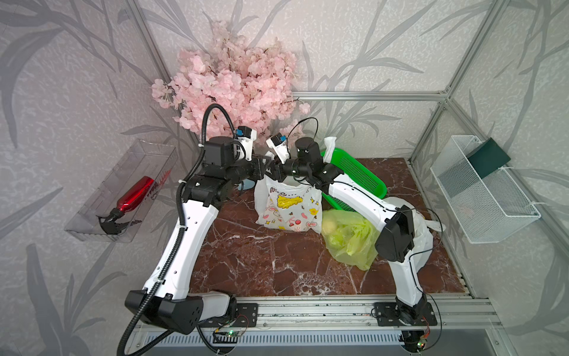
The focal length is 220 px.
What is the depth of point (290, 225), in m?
0.89
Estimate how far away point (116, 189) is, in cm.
68.1
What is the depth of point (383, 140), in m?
1.19
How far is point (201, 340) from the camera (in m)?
0.70
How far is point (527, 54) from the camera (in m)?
0.65
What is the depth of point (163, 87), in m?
0.71
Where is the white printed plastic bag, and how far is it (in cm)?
(438, 226), 90.4 cm
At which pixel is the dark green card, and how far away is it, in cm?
(488, 157), 73.9 cm
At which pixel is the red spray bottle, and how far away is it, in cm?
(133, 197), 64.3 cm
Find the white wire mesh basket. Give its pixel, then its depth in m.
(494, 210), 0.616 m
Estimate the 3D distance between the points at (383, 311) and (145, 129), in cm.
107.2
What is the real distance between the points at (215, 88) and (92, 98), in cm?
33.7
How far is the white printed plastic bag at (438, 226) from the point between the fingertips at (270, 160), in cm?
74.5
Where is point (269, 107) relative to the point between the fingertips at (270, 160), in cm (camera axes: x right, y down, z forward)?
-1.2, -18.8, 5.9
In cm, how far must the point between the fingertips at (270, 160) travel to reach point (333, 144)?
22.7
